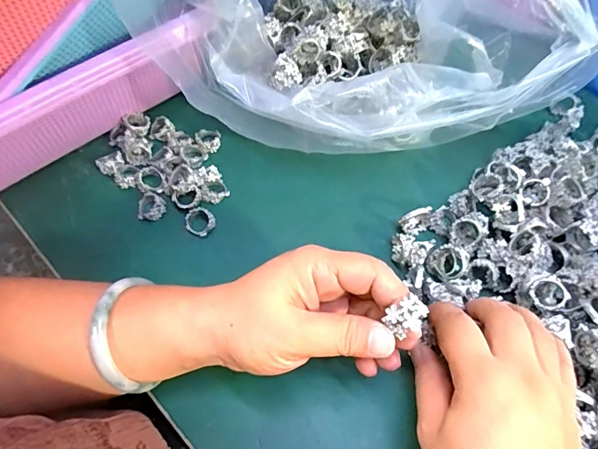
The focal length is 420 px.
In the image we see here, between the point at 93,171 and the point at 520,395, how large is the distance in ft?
1.157

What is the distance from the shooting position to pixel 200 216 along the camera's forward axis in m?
0.341

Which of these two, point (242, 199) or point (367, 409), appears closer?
point (367, 409)

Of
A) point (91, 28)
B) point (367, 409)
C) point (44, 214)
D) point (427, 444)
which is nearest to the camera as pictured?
point (427, 444)

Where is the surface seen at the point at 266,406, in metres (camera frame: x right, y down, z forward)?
(-0.021, 0.120, 0.279)

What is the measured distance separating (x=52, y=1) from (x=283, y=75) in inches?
6.25

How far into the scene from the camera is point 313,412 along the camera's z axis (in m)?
0.278

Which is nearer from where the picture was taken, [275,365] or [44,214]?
[275,365]

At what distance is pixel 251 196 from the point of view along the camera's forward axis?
0.361 meters

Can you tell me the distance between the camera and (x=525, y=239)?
0.309 meters

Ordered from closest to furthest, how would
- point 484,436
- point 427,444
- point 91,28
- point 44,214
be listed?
point 484,436
point 427,444
point 91,28
point 44,214

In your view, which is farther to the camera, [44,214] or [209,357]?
[44,214]

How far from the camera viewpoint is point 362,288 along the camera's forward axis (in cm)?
22.3

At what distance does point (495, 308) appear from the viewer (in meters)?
0.246

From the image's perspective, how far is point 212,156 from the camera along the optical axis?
375mm

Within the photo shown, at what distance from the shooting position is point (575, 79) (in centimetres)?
28.9

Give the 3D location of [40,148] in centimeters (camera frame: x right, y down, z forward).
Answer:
(-20.5, -6.0, 33.5)

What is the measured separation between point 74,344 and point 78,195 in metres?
0.157

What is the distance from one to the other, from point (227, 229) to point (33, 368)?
0.159 metres

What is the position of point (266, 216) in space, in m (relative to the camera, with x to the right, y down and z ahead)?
(-0.027, -0.007, 0.352)

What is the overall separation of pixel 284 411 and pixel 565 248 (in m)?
0.232

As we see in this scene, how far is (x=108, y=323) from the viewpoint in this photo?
23.8 centimetres

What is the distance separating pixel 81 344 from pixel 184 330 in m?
0.066
